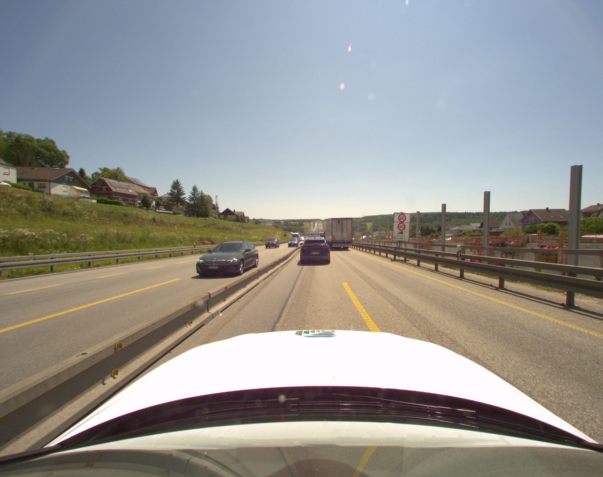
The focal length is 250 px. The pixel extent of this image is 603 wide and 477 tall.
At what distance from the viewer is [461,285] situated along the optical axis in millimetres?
7499

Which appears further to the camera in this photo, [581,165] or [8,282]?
[8,282]

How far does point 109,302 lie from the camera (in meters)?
6.47

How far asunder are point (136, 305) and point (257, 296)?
9.23 ft

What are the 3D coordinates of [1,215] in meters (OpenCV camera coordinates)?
(-33.60, -2.58, 29.20)

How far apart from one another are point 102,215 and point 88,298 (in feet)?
167

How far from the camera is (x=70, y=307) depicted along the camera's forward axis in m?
5.93

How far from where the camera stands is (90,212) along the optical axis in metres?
44.3

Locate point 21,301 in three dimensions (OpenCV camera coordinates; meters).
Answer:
(-7.27, 1.61, 6.76)

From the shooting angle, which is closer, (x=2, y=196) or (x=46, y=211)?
(x=2, y=196)

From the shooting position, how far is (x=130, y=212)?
59470 millimetres

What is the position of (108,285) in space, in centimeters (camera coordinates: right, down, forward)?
(-670, 163, 891)

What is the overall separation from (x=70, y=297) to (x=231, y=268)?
5.13 m

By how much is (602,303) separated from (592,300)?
0.85 ft

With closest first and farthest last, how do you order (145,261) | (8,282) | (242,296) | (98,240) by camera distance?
(242,296) → (8,282) → (145,261) → (98,240)

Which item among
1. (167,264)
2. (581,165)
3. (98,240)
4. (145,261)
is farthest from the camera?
(98,240)

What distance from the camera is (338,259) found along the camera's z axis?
17.1 metres

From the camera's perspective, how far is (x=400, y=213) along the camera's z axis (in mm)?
16952

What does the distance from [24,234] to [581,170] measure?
2849cm

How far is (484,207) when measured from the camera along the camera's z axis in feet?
46.7

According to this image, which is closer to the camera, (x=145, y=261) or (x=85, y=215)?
(x=145, y=261)

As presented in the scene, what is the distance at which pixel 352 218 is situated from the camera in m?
29.9

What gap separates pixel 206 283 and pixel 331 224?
74.1 ft
